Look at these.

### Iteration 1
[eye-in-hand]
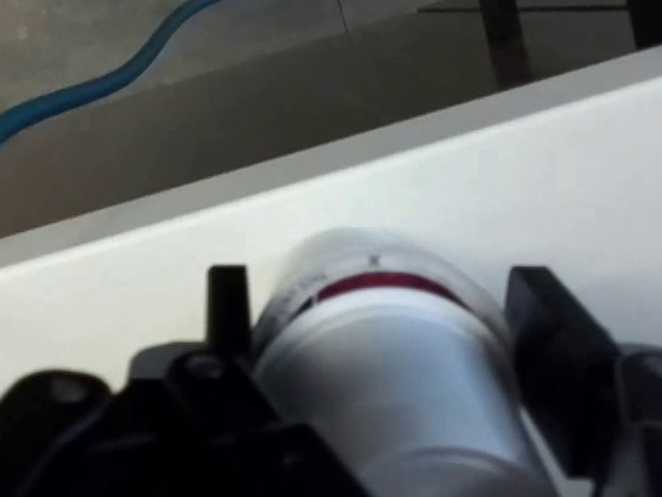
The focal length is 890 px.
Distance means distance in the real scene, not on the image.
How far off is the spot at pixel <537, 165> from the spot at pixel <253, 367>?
3.9 inches

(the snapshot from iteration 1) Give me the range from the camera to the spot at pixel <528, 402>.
6.3 inches


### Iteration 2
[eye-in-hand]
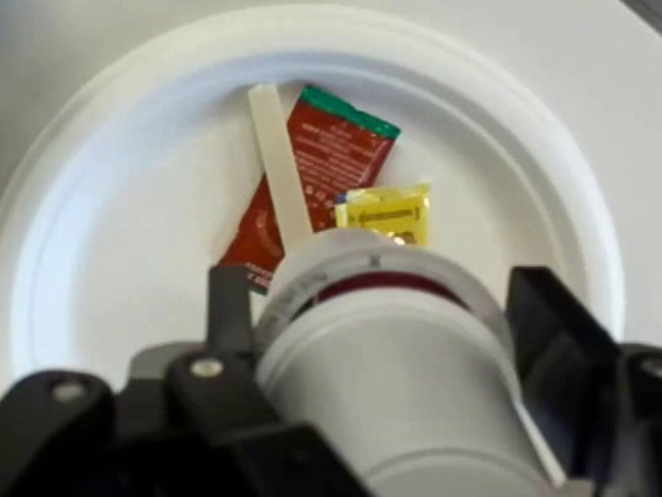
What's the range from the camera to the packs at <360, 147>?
12.1 inches

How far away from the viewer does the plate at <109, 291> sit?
12.6 inches

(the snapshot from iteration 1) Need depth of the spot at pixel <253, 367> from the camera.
5.8 inches

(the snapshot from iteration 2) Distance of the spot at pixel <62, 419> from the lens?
4.2 inches

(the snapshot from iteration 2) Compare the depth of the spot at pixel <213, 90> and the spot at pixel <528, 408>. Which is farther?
the spot at pixel <213, 90>

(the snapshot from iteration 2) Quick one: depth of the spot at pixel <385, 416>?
5.1 inches

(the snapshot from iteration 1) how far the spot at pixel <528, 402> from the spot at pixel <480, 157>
2.8 inches

